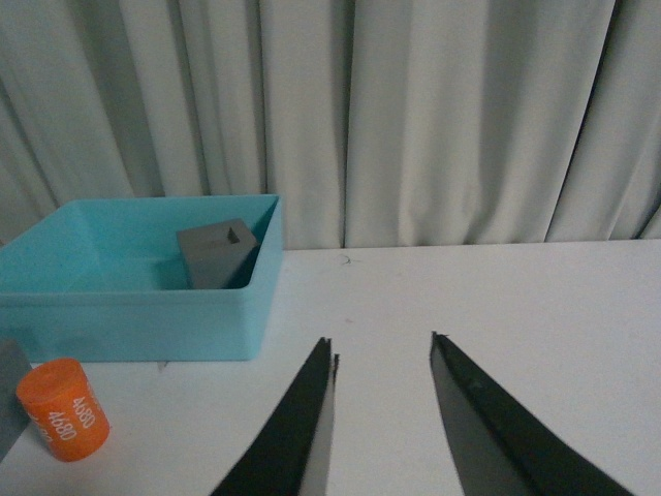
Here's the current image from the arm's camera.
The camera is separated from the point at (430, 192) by 61.0 cm.
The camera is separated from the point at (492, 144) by 56.7 cm.
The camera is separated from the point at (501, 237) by 65.1 cm.
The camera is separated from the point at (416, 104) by 52.7 cm.
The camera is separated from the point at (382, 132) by 54.5 cm.
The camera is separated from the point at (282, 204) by 60.7 cm.
